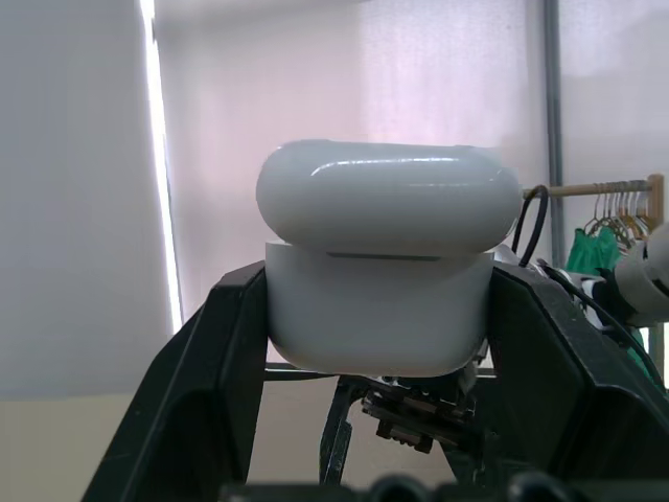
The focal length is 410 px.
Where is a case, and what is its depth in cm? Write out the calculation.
Location: (382, 272)
Edge pixels: (379, 375), (391, 144)
Size in pixels = √((391 - 379)² + (375 - 144)²) = 231 px
Actual size ≈ 5.0 cm
Distance = focal length · actual size / size in pixels = 410 · 5.0 / 231 = 8.9 cm
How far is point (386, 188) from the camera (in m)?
0.073
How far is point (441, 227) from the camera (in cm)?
7.4
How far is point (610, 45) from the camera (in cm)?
95.2
